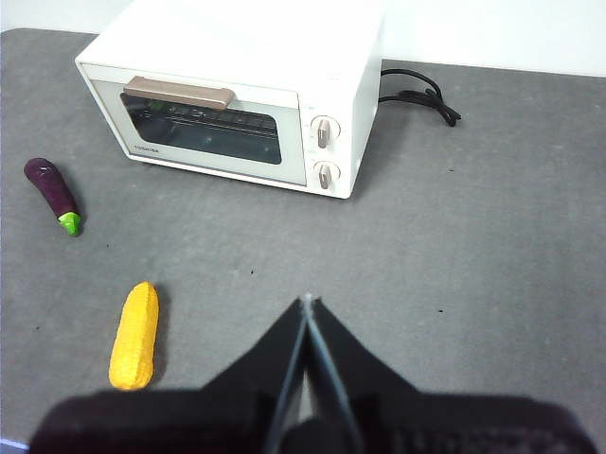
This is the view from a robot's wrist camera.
Is the breadth of the eggplant smaller than 8 cm? Answer: Yes.
Which is farther from the spot the photo was taken from, the yellow corn cob or the eggplant? Answer: The eggplant.
